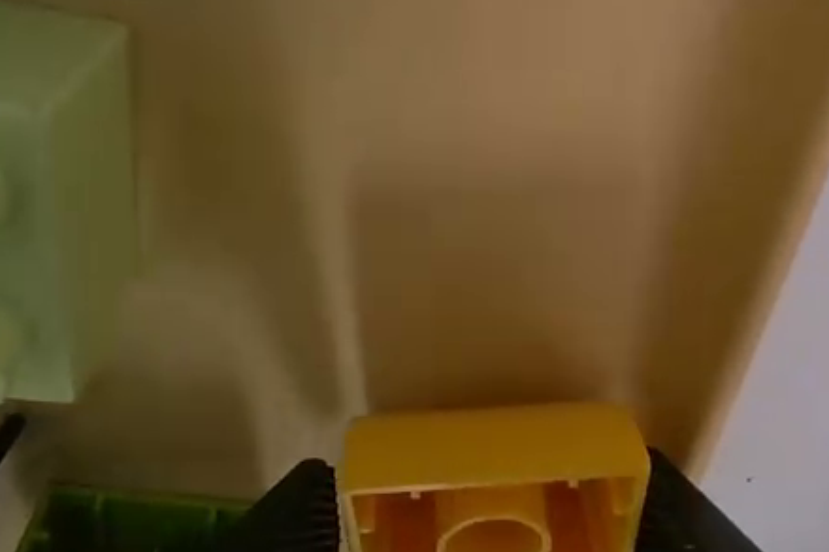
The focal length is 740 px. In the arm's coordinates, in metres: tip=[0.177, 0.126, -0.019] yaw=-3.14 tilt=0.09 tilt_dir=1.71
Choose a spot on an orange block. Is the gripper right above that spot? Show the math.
Orange block: at (498, 453)
Spot straight below the gripper: (481, 494)
Gap right in the image ~ 0.002 m
Gap up in the image ~ 0.020 m
Image right, in the arm's axes = (cos(yaw), sin(yaw)) = (cos(-3.14), sin(-3.14)) = (-1.000, -0.002)
Image up, in the arm's axes = (-sin(yaw), cos(yaw)) = (0.002, -1.000)
Move = gap right * image right + gap up * image up = 0.002 * (-1.000, -0.002) + 0.020 * (0.002, -1.000) = (-0.002, -0.020) m
Target = tip + move = (0.177, 0.126) + (-0.002, -0.020) = (0.175, 0.106) m
Distance to move = sqrt((-0.002)**2 + (-0.020)**2) = 0.02010 m
Lined up (within 0.02 m)? 0.02010 >= 0.02, so no
